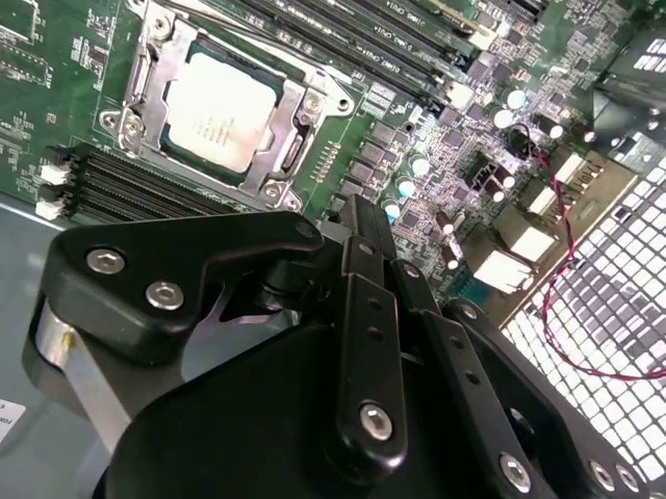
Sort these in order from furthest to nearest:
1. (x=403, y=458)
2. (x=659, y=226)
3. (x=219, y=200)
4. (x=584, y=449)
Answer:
(x=219, y=200) → (x=659, y=226) → (x=584, y=449) → (x=403, y=458)

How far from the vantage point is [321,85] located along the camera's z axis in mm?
182

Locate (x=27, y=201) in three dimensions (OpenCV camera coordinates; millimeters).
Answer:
(-161, -24, 216)

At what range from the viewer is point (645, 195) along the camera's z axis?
159 millimetres

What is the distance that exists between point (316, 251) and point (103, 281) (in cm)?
5.6

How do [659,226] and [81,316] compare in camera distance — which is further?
[659,226]

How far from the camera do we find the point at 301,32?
0.17m

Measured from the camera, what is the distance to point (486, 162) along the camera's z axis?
191 millimetres

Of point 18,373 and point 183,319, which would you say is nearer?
point 183,319

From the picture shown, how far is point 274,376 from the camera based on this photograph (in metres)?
0.07

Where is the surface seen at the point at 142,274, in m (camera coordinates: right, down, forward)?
(-0.035, 0.005, 0.075)

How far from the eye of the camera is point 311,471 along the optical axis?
0.198 ft

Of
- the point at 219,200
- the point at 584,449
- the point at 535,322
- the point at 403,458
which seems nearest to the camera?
the point at 403,458

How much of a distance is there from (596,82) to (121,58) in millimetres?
211

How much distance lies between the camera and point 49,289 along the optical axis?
7.1 centimetres

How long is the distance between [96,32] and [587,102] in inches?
8.64

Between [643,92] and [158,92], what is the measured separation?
199mm

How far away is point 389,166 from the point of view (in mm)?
202

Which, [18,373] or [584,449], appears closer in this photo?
[584,449]

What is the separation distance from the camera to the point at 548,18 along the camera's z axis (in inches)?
6.67

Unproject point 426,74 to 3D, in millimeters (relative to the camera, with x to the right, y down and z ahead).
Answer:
(41, -75, 178)

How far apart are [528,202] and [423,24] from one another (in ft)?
0.32

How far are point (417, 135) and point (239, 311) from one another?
0.424 feet
